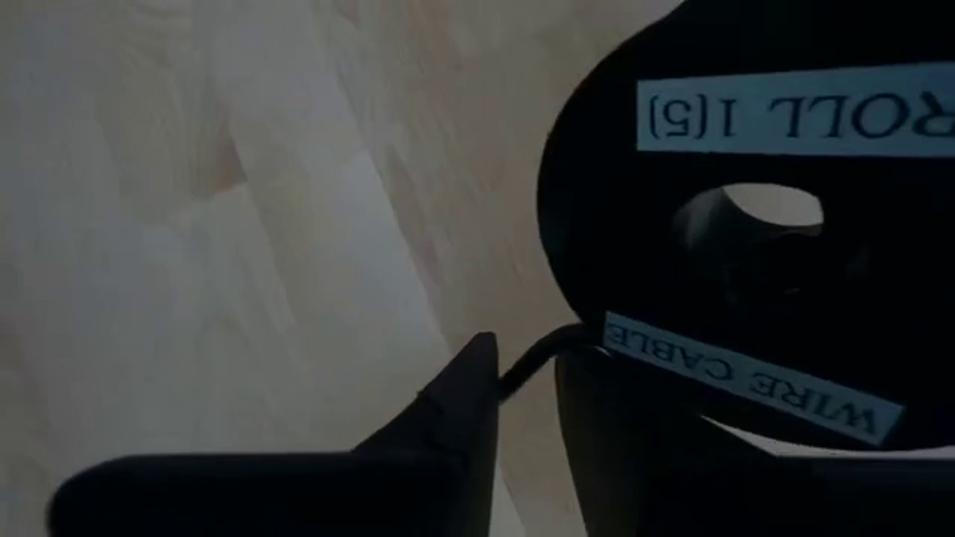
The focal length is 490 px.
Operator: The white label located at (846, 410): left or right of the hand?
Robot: Right
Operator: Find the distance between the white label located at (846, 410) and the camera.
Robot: Roughly 6.7 cm
